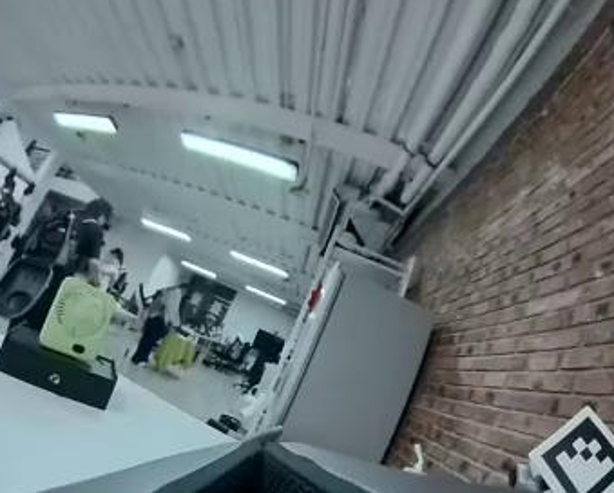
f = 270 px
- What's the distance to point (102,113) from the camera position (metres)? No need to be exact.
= 2.9
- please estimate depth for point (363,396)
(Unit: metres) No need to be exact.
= 1.1
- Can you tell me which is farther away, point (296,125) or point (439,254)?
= point (296,125)
